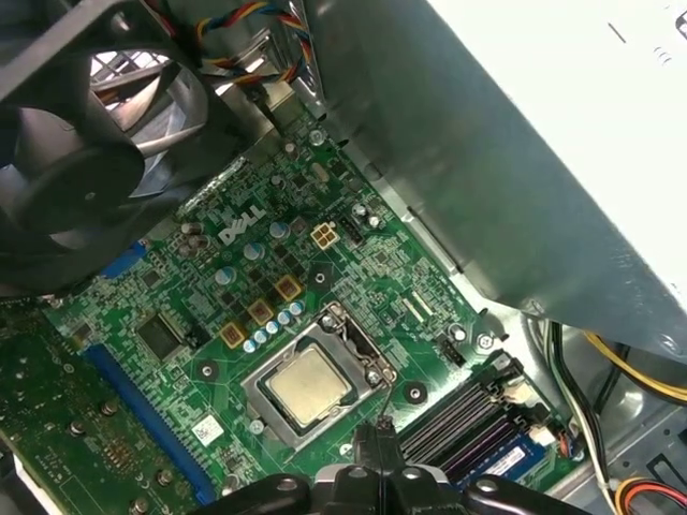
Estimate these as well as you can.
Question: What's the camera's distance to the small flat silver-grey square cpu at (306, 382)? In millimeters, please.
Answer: 211mm

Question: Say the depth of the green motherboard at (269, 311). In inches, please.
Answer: 8.2in

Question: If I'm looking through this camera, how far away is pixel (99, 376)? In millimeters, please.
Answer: 204mm

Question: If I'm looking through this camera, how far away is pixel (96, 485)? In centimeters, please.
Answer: 16.2cm

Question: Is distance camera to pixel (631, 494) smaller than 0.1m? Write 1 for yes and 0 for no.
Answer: 0

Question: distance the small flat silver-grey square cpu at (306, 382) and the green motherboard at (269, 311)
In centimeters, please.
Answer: 4.0cm

